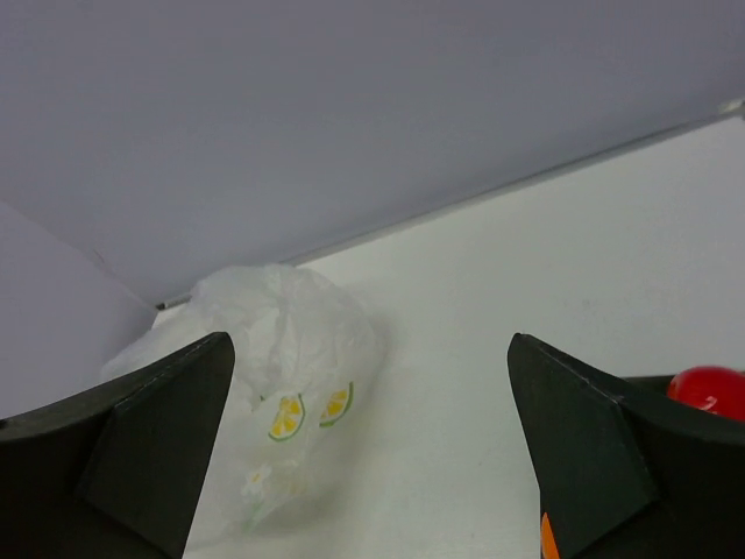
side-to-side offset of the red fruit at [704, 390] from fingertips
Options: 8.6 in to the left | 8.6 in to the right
8.6 in to the right
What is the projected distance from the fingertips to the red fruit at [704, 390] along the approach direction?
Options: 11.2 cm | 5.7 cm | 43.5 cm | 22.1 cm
5.7 cm
